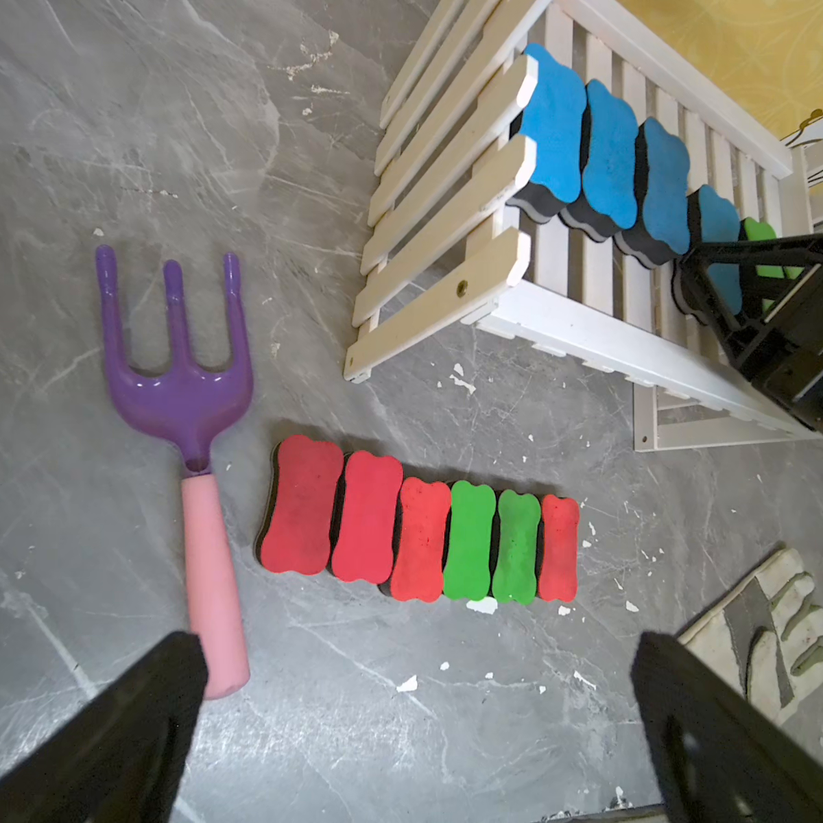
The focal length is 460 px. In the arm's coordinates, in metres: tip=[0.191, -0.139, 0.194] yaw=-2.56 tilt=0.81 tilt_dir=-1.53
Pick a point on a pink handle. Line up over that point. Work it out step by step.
Pink handle: pixel (215, 590)
Where the gripper would land: (251, 556)
Offset right in the picture ≈ -0.020 m
Offset up in the picture ≈ -0.012 m
Picture right, in the arm's axes = (cos(yaw), sin(yaw)) = (cos(-2.56), sin(-2.56)) = (-0.836, -0.549)
Picture up, in the arm's axes = (-sin(yaw), cos(yaw)) = (0.549, -0.836)
Move = offset right × picture right + offset up × picture up = -0.020 × (-0.836, -0.549) + (-0.012) × (0.549, -0.836) = (0.010, 0.021) m
Target = tip + move = (0.191, -0.139) + (0.010, 0.021) = (0.201, -0.118) m
Length of the move = √(0.010² + 0.021²) = 0.023 m
Lined up to begin with (within 0.02 m)? 0.023 ≥ 0.02, so no
